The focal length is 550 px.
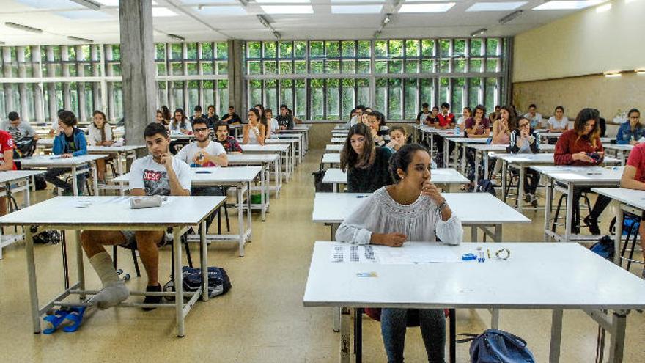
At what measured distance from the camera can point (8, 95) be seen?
57.0 ft

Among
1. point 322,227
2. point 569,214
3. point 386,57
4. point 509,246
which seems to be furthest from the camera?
point 386,57

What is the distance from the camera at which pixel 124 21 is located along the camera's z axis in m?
7.89

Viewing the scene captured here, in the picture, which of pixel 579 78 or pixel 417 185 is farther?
pixel 579 78

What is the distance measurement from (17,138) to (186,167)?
229 inches

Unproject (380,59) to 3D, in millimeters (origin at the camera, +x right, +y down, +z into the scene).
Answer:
(1736, -3694, 16531)

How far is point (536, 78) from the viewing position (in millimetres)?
14227

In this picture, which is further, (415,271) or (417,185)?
(417,185)

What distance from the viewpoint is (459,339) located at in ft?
11.1

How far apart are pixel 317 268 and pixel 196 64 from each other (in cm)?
1534

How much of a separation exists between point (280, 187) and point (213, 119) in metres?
6.21

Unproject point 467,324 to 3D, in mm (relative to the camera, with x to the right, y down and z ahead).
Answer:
(962, 945, 3623)

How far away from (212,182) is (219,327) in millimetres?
1869

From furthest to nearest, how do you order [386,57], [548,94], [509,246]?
[386,57] > [548,94] > [509,246]

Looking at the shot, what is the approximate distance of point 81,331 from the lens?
3568 millimetres

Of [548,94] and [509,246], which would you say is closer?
[509,246]

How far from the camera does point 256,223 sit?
6703mm

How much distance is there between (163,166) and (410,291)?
109 inches

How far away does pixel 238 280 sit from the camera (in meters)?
4.55

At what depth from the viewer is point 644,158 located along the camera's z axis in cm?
441

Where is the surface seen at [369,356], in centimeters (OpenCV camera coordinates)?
(27, 101, 316)

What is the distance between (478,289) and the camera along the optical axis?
85.4 inches

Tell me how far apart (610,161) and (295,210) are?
399 cm
